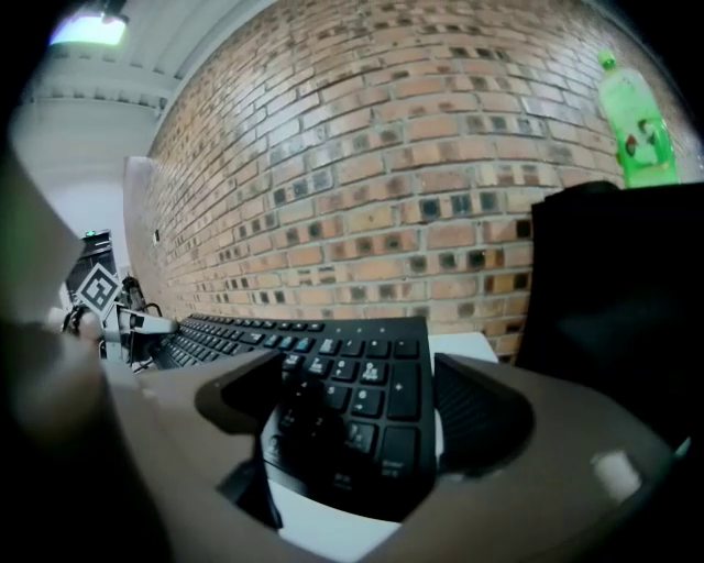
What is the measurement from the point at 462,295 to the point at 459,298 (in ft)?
0.036

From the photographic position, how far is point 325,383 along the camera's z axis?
91 mm

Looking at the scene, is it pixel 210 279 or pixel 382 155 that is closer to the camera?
pixel 382 155

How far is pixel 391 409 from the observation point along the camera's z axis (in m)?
0.070

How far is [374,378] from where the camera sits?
0.287 ft

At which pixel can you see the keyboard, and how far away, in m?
[362, 378], 0.089 m

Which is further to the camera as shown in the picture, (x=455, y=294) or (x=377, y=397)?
(x=455, y=294)

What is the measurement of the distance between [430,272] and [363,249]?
0.535 ft

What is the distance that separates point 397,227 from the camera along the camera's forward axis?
350 millimetres

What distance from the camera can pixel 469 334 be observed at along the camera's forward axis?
0.350 meters

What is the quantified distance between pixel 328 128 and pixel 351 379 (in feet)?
1.617

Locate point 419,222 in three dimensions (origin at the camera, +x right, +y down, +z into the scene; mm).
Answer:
(140, -117, 333)

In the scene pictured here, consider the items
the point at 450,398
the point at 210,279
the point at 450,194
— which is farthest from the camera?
the point at 210,279

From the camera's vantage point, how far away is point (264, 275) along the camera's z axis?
514 mm

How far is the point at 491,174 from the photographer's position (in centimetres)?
25.4

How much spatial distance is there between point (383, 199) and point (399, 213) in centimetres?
4.8

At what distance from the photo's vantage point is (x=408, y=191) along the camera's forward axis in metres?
0.322

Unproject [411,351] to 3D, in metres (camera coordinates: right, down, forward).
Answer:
(0.037, 0.048, 0.099)
